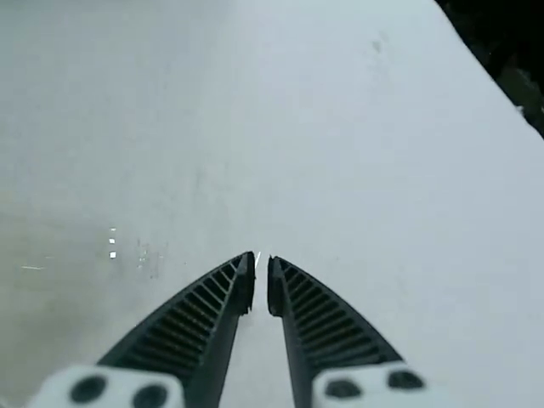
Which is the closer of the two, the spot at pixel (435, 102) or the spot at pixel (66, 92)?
the spot at pixel (66, 92)
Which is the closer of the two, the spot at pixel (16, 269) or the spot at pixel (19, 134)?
the spot at pixel (16, 269)
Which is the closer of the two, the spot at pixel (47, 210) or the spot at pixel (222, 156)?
the spot at pixel (47, 210)
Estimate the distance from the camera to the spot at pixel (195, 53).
13.3 in
